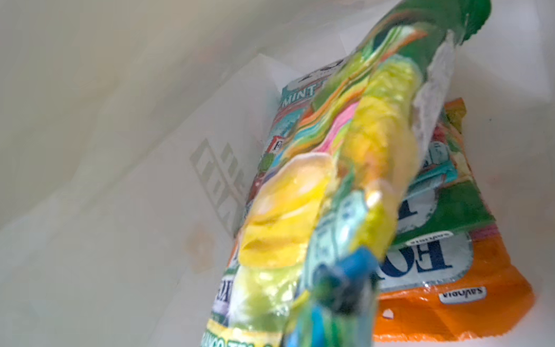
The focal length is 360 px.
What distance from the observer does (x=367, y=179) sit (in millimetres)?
67

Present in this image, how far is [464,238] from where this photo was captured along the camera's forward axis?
179 millimetres

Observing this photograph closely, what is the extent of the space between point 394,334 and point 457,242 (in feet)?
0.183

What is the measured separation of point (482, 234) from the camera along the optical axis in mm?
177

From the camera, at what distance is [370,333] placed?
7.2 cm

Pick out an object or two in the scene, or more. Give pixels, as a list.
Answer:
- green-yellow mango-tea packet [303, 227]

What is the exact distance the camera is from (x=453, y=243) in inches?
7.14

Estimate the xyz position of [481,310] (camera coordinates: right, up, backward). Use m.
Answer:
(0.100, -0.062, -0.174)

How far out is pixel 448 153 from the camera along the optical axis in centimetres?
19.4

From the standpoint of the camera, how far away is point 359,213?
65 millimetres

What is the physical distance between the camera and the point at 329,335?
0.071 meters

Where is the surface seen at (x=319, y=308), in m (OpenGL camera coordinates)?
(0.008, -0.023, -0.069)
